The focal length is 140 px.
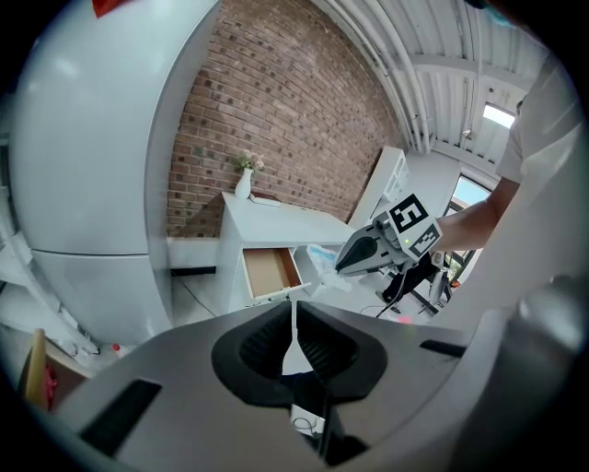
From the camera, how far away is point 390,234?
0.218 meters

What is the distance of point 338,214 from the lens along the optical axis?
2075mm

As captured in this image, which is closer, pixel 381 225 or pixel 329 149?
pixel 381 225

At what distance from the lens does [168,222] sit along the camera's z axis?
0.832m

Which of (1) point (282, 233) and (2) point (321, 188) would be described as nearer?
(1) point (282, 233)

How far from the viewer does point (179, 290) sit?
91.1 cm

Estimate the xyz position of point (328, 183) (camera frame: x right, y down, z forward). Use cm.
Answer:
(38.4, -60.0, 159.9)

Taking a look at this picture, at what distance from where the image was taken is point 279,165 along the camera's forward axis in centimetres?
113.7

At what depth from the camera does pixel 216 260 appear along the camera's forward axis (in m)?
1.165

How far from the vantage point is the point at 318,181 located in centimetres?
149.3

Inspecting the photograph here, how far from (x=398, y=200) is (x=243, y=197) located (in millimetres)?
996

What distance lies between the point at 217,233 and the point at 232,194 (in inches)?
15.21

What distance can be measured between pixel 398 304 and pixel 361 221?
1.728 meters

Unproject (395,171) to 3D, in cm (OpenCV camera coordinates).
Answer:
(150.2, -93.6, 174.2)

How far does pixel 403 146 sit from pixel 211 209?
12.019ft

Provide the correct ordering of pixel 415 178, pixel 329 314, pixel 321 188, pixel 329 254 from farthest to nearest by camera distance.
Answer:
1. pixel 415 178
2. pixel 321 188
3. pixel 329 254
4. pixel 329 314

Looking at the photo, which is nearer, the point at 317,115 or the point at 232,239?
the point at 232,239

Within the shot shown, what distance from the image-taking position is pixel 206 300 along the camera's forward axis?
3.203 feet

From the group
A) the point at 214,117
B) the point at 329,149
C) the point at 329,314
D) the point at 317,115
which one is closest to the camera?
the point at 329,314

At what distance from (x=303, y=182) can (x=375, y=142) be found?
1406mm

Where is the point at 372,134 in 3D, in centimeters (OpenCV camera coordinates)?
(106.6, -139.7, 155.7)

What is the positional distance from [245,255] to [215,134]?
2.751ft

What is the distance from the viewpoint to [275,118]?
88.9 cm
